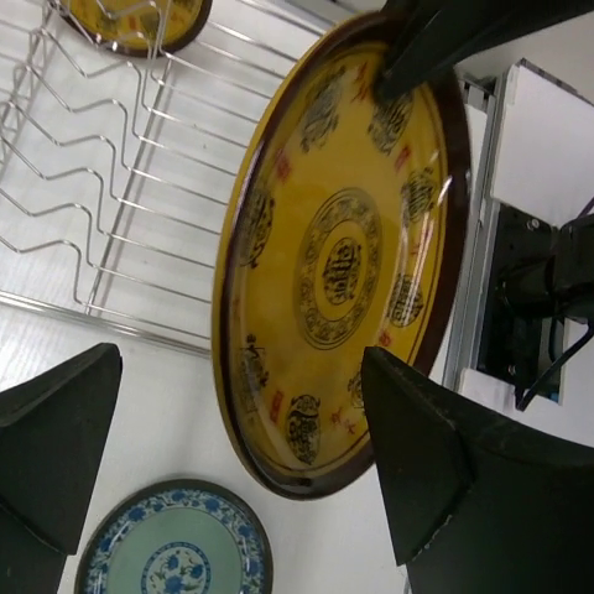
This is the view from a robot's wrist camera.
Operator: Does the yellow plate at x=134, y=30 show up to the left of the hand in the frame? Return a boolean.
Robot: true
Operator: Which 3D move takes the blue-patterned plate at x=183, y=537 to the yellow plate at x=134, y=30, stated as camera left/right, up/down and forward/back distances?
Robot: left by 5.0 cm, up by 42.8 cm, forward by 4.3 cm
